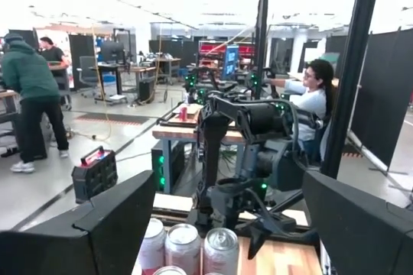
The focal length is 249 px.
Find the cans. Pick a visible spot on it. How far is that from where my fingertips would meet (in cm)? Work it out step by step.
Where the fingertips would meet: pixel (232, 182), depth ≈ 11.0 cm
Cans: pixel (185, 244), depth ≈ 42.4 cm
Forward = object depth - fingertip depth = 42.4 - 11.0 = 31.4 cm
Right of the fingertips ≈ -5.2 cm
Down from the fingertips ≈ 16.2 cm
Straight-line distance = √(forward² + right² + down²) = √(31.4² + (-5.2)² + 16.2²) = 35.7 cm
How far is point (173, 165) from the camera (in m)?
2.335
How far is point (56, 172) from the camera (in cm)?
299.3
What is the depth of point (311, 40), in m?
4.652
